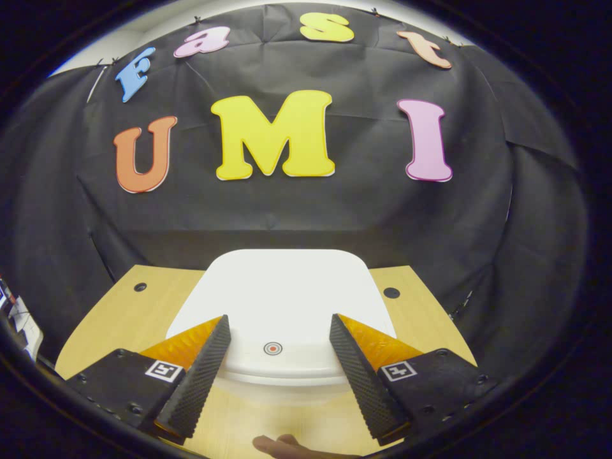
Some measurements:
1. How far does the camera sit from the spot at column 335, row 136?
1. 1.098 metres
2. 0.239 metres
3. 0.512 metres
3.
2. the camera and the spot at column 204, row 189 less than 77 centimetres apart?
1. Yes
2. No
1.
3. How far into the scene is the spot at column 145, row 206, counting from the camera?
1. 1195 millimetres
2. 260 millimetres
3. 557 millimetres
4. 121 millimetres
3.
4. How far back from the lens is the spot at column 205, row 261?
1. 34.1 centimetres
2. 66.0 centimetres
2.
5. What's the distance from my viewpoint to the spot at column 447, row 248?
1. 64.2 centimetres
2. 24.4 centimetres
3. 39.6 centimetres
1.
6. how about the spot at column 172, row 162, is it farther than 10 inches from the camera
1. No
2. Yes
2.
